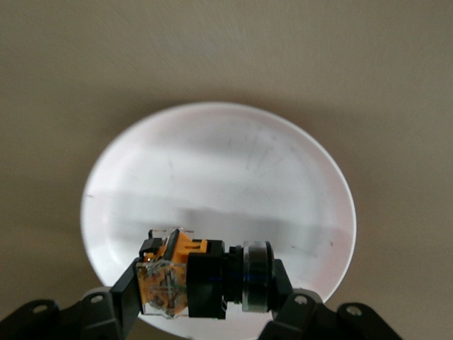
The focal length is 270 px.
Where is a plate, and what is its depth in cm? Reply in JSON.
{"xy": [225, 171], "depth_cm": 18.9}
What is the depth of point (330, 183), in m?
0.179
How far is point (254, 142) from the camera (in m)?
0.181
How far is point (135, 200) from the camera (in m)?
0.197
